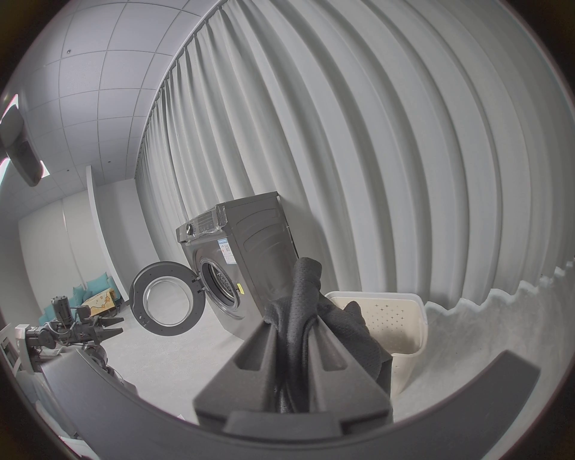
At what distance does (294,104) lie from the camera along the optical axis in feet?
2.13

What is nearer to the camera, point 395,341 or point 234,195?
point 395,341

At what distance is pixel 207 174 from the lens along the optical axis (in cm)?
127.2

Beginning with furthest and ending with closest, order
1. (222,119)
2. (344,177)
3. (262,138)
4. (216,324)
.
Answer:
(216,324) → (222,119) → (262,138) → (344,177)

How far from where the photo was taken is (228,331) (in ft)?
3.21

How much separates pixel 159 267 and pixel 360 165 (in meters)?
1.16

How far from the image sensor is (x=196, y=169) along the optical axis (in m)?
1.24

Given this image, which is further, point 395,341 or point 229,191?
point 229,191

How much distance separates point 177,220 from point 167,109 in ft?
4.72

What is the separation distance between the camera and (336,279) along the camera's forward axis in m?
0.84

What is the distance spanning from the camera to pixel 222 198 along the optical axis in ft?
3.96

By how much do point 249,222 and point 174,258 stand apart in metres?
2.67

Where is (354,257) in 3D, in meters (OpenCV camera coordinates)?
(0.367, 0.150, 0.820)

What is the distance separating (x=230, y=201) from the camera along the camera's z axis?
59.6 cm

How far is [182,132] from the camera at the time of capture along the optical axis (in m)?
1.23

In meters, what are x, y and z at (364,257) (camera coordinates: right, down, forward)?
(0.400, 0.141, 0.757)

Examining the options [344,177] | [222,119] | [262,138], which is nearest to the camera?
[344,177]

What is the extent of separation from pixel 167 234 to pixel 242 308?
2480 mm

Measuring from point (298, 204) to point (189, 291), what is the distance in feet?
2.77

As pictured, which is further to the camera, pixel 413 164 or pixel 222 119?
pixel 222 119

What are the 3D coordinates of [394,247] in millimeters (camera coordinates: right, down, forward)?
(500, 84, 645)

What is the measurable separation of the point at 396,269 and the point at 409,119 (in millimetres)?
670

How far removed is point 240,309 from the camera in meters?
0.72
